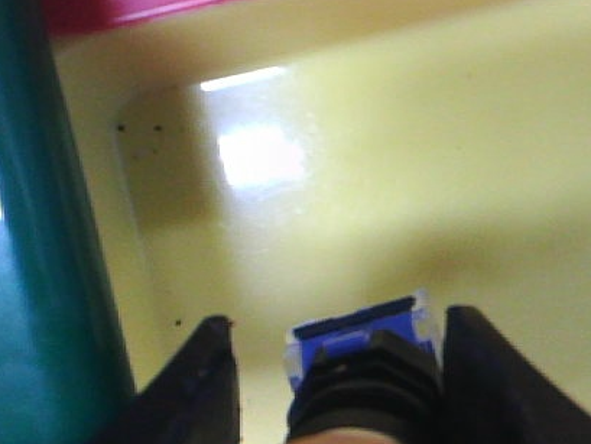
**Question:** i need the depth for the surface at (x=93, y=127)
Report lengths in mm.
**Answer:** Around 177 mm.

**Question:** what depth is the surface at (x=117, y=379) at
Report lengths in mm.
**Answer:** 128 mm.

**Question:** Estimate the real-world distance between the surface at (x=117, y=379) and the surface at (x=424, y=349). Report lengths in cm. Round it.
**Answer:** Roughly 6 cm.

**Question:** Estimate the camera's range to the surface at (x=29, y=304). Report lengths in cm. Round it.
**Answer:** Somewhere near 12 cm.

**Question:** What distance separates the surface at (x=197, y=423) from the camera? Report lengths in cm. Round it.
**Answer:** The surface at (x=197, y=423) sits about 9 cm away.

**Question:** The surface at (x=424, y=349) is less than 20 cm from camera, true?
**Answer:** Yes.

